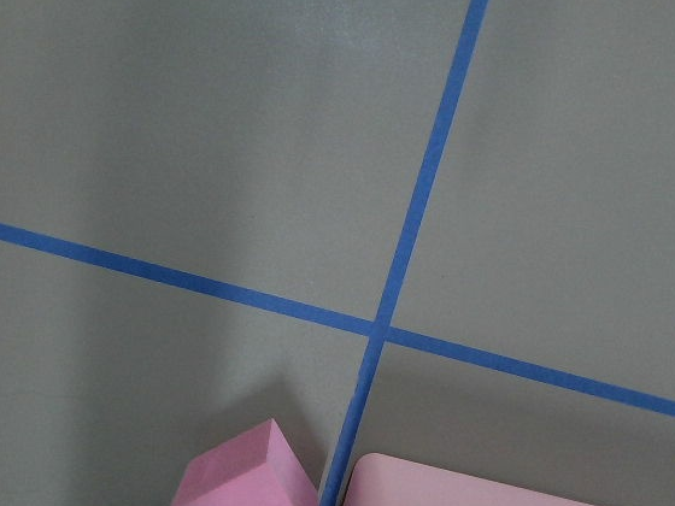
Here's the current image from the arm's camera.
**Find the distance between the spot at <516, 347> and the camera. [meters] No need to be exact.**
0.35 m

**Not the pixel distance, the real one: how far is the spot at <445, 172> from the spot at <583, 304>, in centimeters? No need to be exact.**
12 cm

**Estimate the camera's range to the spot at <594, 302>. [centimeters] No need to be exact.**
35 cm

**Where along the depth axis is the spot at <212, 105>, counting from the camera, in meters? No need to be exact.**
0.33 m

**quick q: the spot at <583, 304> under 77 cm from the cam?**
yep

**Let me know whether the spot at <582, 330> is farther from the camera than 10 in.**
yep

